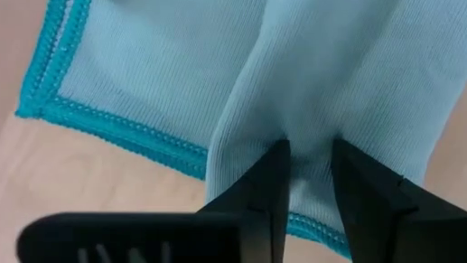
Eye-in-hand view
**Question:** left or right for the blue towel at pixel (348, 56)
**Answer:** right

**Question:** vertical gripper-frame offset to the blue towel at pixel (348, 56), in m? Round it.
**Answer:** up by 0.04

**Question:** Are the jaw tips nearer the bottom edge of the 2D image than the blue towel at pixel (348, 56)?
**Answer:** yes

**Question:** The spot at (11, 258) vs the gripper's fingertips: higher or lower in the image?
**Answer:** lower

